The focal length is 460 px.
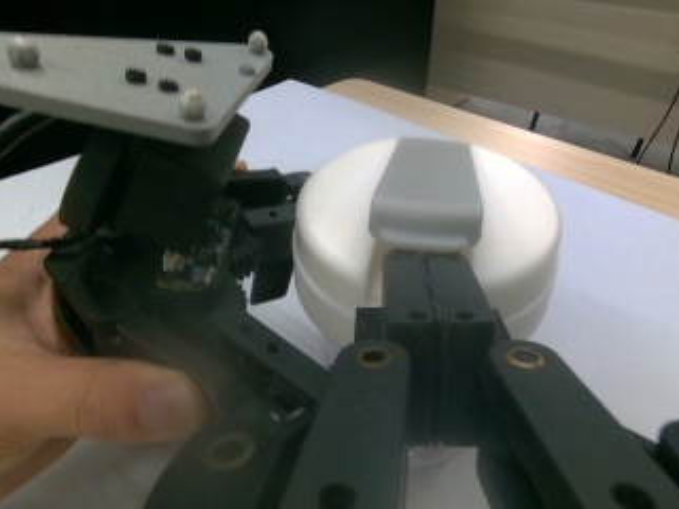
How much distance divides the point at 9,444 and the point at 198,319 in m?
0.055

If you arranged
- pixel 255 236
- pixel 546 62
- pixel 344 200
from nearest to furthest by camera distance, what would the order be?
pixel 344 200
pixel 255 236
pixel 546 62

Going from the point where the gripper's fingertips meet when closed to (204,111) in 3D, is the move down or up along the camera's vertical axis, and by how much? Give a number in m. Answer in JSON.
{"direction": "up", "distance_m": 0.037}

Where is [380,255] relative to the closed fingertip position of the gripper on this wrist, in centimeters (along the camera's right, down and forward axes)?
(-1.0, -0.6, -1.4)

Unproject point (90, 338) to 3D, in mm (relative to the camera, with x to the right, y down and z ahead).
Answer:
(-70, 24, 137)

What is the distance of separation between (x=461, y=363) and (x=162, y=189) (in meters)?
0.080

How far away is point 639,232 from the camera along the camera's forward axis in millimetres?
290

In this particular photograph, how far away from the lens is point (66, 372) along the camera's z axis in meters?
0.119

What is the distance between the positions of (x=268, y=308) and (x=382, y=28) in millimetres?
1049

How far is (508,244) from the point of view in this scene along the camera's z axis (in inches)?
3.84

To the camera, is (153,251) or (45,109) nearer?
(45,109)

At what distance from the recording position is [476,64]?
1.473 metres

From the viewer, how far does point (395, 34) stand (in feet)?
3.840

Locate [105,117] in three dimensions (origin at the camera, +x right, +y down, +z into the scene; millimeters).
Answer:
(-47, -28, 97)

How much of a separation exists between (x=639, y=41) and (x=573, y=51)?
16.8 cm

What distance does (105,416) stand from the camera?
0.112 m

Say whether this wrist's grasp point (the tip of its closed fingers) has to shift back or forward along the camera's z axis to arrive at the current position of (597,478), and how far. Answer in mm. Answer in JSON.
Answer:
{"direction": "back", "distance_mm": 66}

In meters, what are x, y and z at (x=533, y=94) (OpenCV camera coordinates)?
(0.608, -0.501, 1.390)

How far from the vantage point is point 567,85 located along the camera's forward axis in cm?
130.7

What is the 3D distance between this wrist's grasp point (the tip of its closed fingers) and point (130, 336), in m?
0.072

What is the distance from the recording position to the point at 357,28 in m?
1.061

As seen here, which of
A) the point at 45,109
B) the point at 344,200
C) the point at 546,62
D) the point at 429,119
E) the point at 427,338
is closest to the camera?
the point at 427,338

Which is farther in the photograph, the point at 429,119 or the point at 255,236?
the point at 429,119

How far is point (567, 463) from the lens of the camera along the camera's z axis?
48 millimetres

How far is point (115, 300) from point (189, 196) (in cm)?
3.5

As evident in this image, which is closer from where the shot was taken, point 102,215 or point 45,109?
point 45,109

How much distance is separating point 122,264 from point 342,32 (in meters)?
1.034
